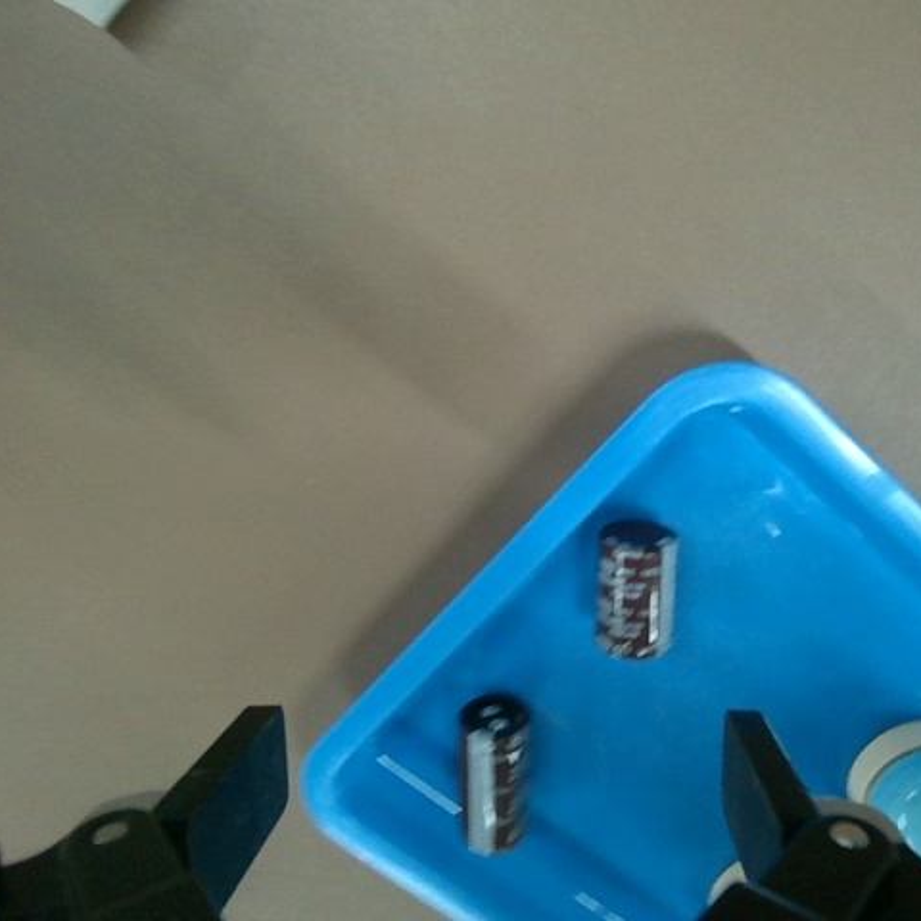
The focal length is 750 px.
From the image, the width of the dark cylindrical electrolytic capacitor at x=495, y=718 is estimated at 2.6 cm.
The true length of the dark cylindrical electrolytic capacitor at x=495, y=718, not its pixel size, is 6.7 cm.
As far as I can tell, the dark cylindrical electrolytic capacitor at x=495, y=718 is 30.4 cm from the camera.
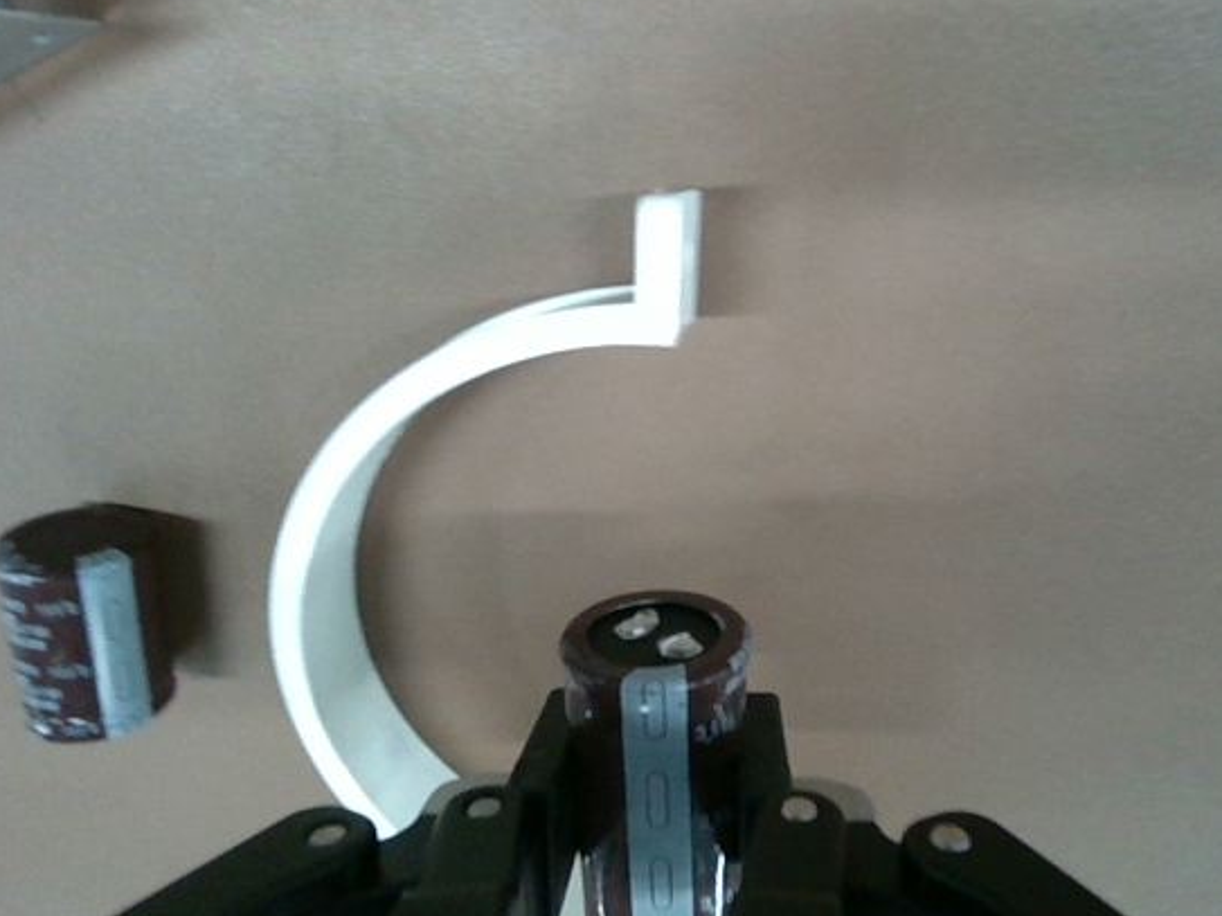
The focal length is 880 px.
The true length of the capacitor at x=75, y=572, not its pixel size, is 5.2 cm.
As far as I can tell, the curved white bracket is 20.7 cm from the camera.
